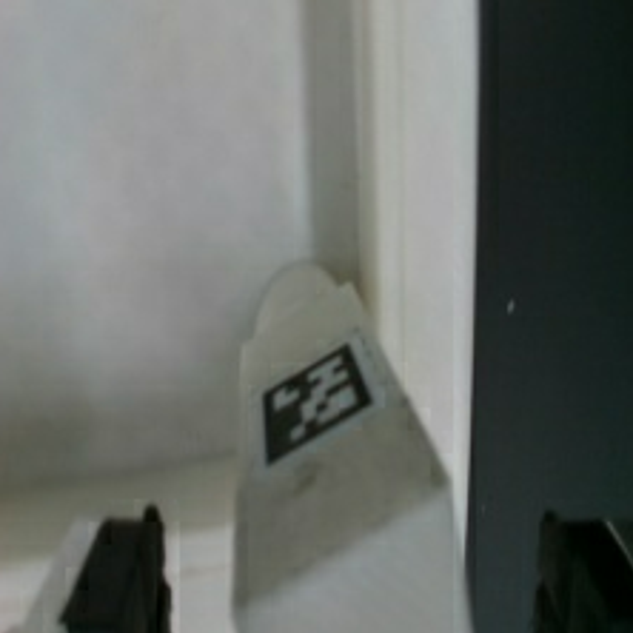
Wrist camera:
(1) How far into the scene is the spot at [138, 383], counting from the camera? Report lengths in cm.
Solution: 14.3 cm
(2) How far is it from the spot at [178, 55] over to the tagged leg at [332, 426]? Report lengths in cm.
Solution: 8.4 cm
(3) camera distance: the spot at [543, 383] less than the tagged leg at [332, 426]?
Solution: no
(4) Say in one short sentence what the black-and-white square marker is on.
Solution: The marker is on a white, blocky piece with a rounded end.
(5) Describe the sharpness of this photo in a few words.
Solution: Soft and somewhat blurry
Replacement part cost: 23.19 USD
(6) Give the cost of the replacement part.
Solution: 23.19 USD
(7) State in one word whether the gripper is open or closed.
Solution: Open
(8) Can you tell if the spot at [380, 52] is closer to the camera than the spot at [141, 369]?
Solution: yes
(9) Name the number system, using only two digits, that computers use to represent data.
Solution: Binary
